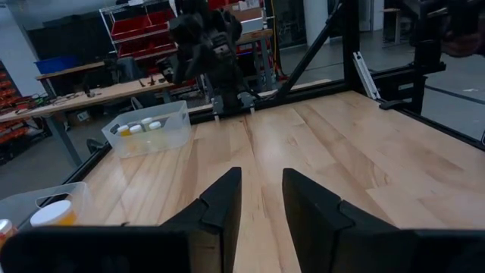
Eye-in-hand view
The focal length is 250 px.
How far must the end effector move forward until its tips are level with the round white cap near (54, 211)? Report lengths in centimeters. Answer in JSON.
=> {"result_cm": 16}
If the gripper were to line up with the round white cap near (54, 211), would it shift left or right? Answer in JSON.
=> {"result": "left"}
